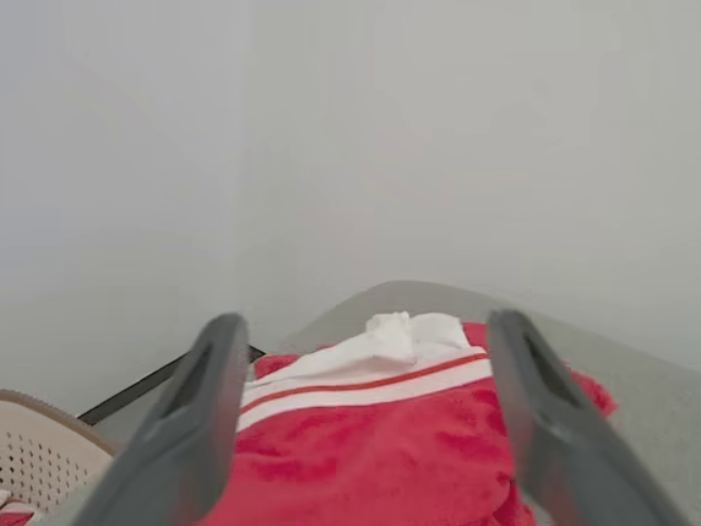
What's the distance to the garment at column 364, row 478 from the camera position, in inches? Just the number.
9.3
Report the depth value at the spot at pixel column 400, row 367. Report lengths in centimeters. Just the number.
28.8
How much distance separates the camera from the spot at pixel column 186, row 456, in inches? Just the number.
2.9
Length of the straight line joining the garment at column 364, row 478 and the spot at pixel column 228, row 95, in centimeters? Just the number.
64.2
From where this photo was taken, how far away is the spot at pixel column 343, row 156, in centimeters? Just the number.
69.9
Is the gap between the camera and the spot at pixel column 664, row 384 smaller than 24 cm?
no
